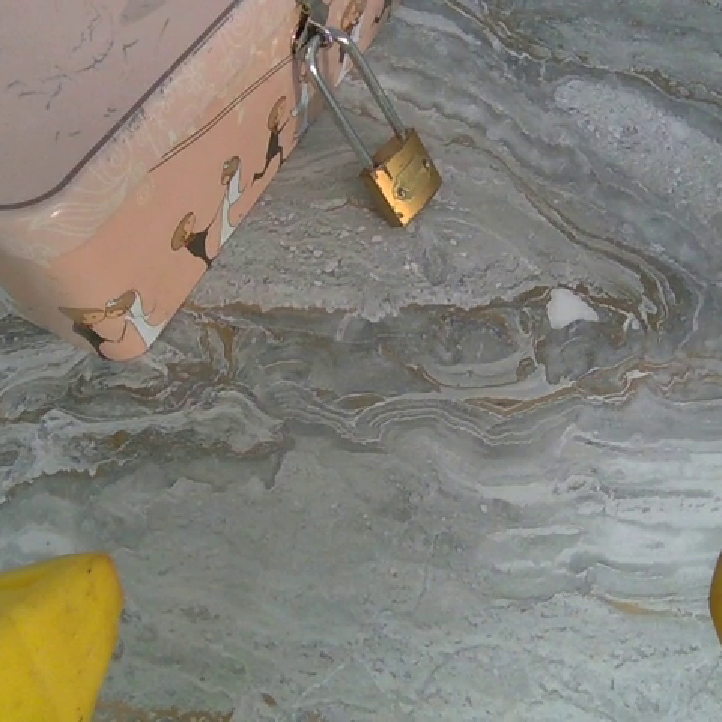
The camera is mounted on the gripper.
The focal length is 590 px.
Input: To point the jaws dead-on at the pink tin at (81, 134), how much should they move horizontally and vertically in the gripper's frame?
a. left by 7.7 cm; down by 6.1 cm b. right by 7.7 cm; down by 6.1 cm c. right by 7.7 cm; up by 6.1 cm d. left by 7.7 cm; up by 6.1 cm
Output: d. left by 7.7 cm; up by 6.1 cm
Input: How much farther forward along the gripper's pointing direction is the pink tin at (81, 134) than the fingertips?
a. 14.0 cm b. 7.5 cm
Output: b. 7.5 cm
